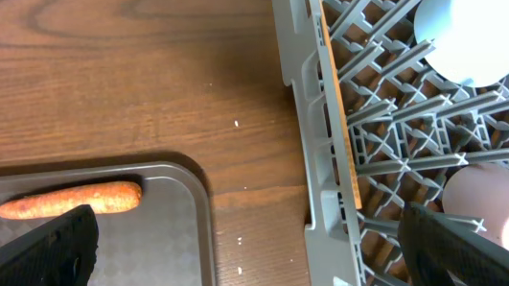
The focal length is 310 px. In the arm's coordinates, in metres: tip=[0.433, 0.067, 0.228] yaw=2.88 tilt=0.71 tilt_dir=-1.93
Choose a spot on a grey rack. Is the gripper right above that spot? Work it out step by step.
Grey rack: pixel (431, 126)
Where the gripper would land: (221, 212)
Error right in the picture ~ 0.232 m
Error up in the picture ~ 0.095 m
Picture right, in the arm's axes = (cos(yaw), sin(yaw)) = (cos(2.88), sin(2.88)) = (-0.966, 0.259)
Picture up, in the arm's axes = (-sin(yaw), cos(yaw)) = (-0.259, -0.966)
Move = error right * picture right + error up * picture up = 0.232 * (-0.966, 0.259) + 0.095 * (-0.259, -0.966) = (-0.249, -0.032) m
New position = tip + move = (0.433, 0.067) + (-0.249, -0.032) = (0.184, 0.035) m
Distance to move = sqrt((-0.249)**2 + (-0.032)**2) = 0.251 m
Lined up (within 0.02 m)? 0.251 >= 0.02, so no
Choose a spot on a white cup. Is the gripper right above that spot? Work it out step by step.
White cup: pixel (480, 16)
Where the gripper would land: (221, 212)
Error right in the picture ~ 0.234 m
Error up in the picture ~ 0.179 m
Picture right, in the arm's axes = (cos(yaw), sin(yaw)) = (cos(2.88), sin(2.88)) = (-0.966, 0.259)
Picture up, in the arm's axes = (-sin(yaw), cos(yaw)) = (-0.259, -0.966)
Move = error right * picture right + error up * picture up = 0.234 * (-0.966, 0.259) + 0.179 * (-0.259, -0.966) = (-0.272, -0.112) m
New position = tip + move = (0.433, 0.067) + (-0.272, -0.112) = (0.161, -0.045) m
Distance to move = sqrt((-0.272)**2 + (-0.112)**2) = 0.294 m
Lined up (within 0.02 m)? 0.294 >= 0.02, so no
